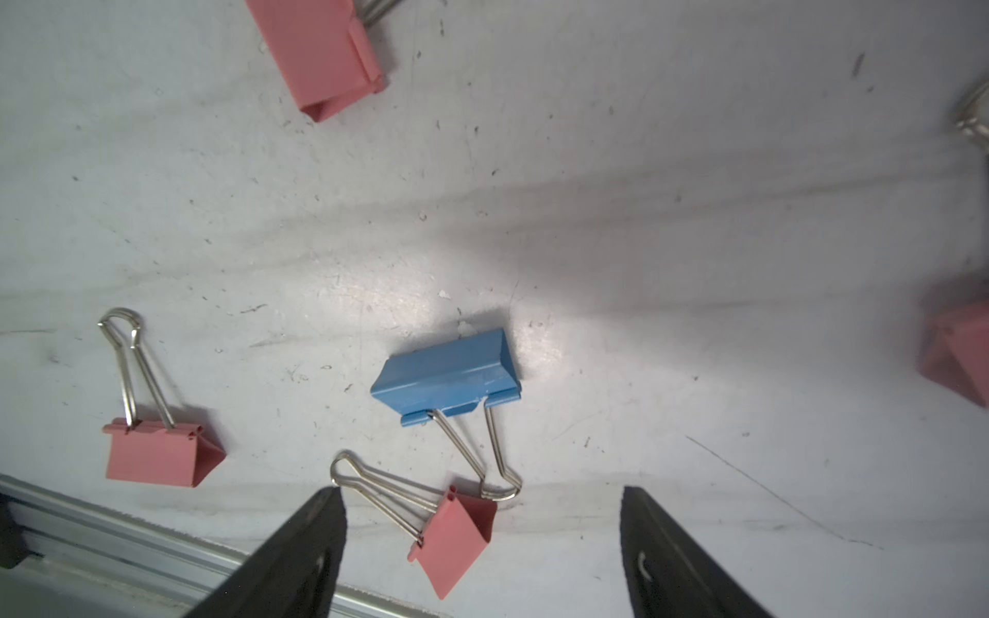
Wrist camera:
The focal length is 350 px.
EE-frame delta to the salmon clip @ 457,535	0.5in left, 2.7in down and 1.4in forward
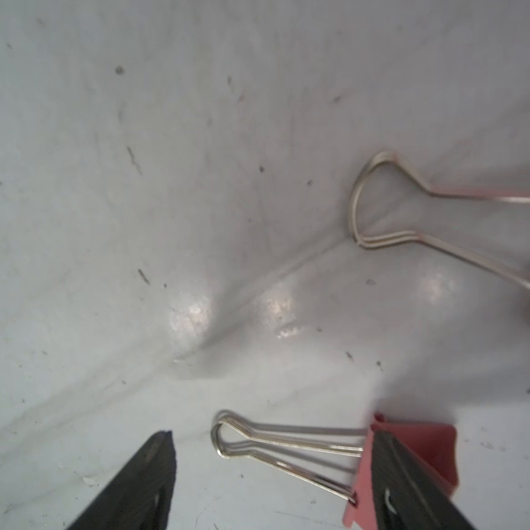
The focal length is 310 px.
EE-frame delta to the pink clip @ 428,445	1.9in right, 0.0in up and 0.0in forward
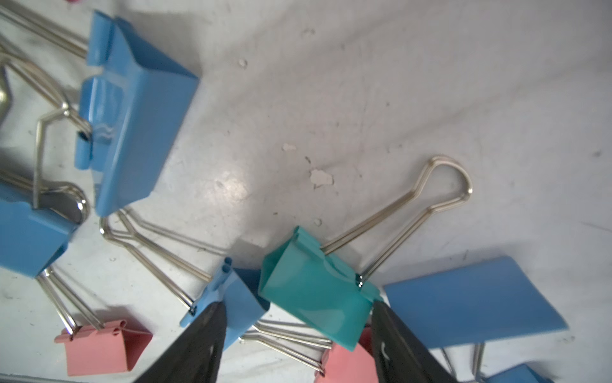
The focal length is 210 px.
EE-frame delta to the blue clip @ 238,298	1.0in left, 0.5in up and 0.1in back
